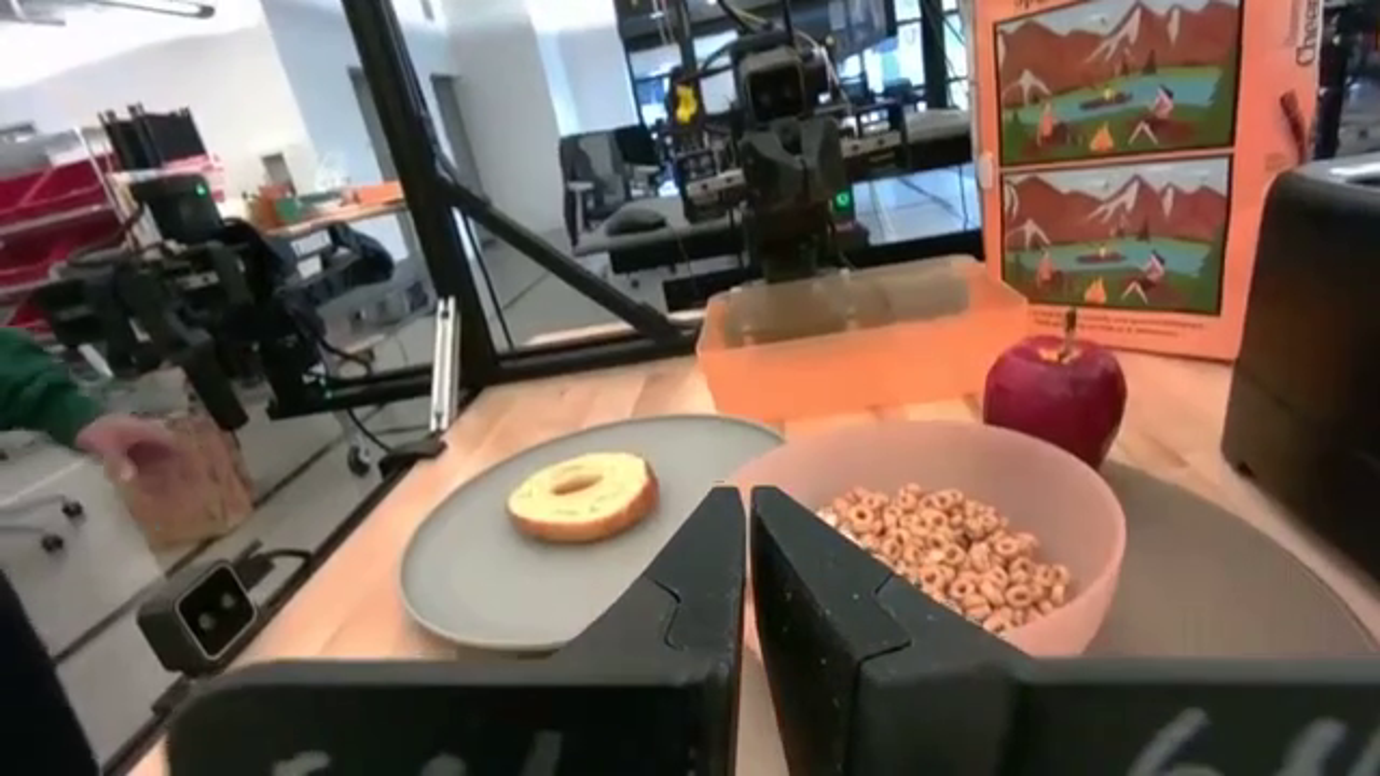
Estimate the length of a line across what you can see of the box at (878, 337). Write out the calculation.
Physical span ≈ 24.7 cm
Endpoints: (700, 363), (1027, 316)
Apparent span = √((1027 − 700)² + (363 − 316)²) = 330 px
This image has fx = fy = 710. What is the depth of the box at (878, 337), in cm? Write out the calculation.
Distance from the camera = focal length × physical span / apparent span = 710 × 24.7 / 330 = 53.1 cm
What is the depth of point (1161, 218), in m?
0.510
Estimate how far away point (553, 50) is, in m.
5.113
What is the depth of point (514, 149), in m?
5.305
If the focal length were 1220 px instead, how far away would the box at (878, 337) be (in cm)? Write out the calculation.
Distance from the camera = focal length × physical span / apparent span = 1220 × 24.7 / 330 = 91.3 cm
